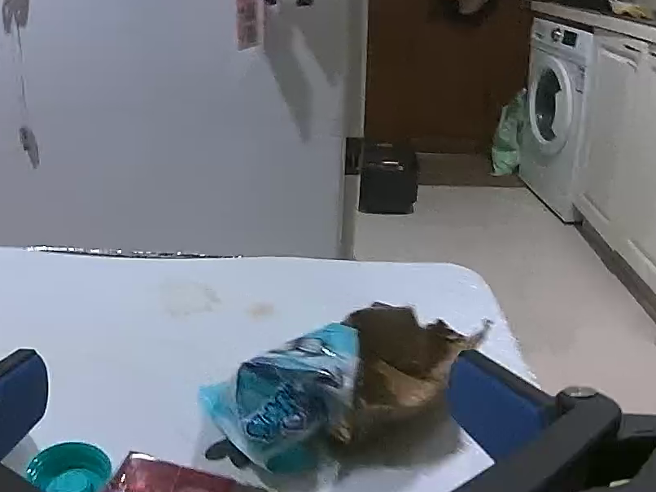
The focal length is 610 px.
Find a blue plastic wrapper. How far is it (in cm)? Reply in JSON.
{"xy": [282, 397], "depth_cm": 32.4}
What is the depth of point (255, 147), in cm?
107.0
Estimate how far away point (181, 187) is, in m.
1.110
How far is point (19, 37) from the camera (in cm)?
102.7
